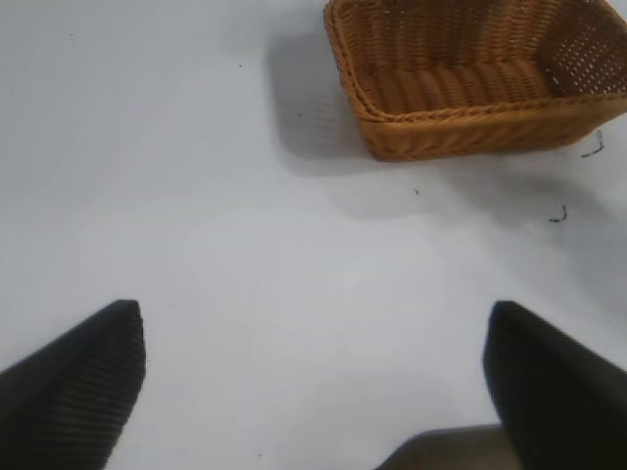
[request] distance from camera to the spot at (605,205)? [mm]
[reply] The camera is 422 millimetres from the spot at (605,205).
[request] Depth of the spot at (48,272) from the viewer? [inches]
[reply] The camera is 14.7 inches from the spot at (48,272).
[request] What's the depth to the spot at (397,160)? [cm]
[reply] Approximately 43.6 centimetres.
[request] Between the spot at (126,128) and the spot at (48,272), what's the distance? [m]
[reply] It's about 0.150 metres.
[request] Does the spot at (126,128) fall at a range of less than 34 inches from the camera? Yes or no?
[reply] yes
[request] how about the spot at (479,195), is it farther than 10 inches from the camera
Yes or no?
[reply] yes
